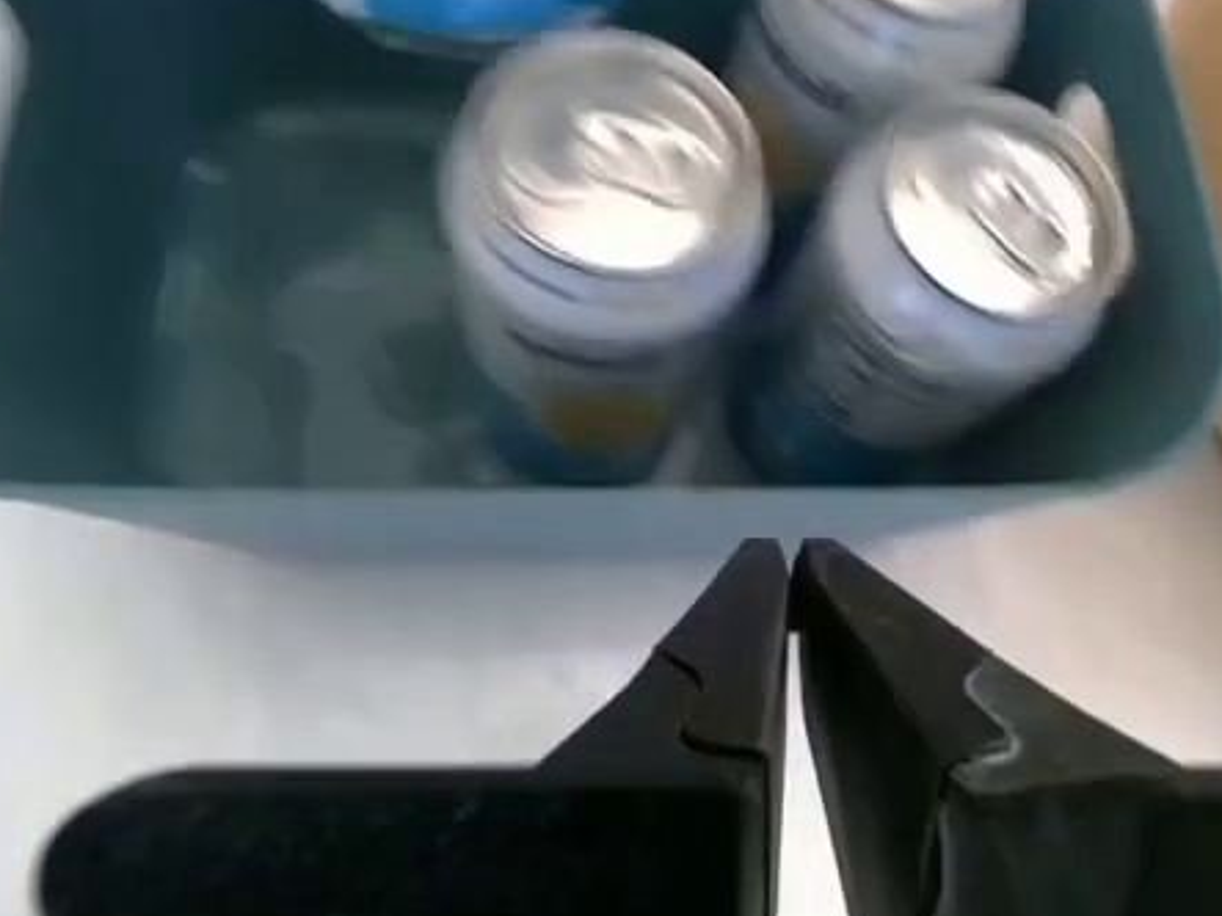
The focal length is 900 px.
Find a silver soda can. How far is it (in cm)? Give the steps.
Location: (602, 186)
Endpoints: (456, 256), (762, 256)
Size in the image = 762 - 456 = 306 px
Real size ≈ 6.1 cm
Distance = focal length × real size / size in the image = 900 × 6.1 / 306 = 17.9 cm
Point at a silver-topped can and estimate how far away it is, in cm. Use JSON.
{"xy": [886, 23], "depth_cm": 20.0}
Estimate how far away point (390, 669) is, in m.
0.252
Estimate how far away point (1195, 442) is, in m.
0.173
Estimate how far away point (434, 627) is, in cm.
25.8
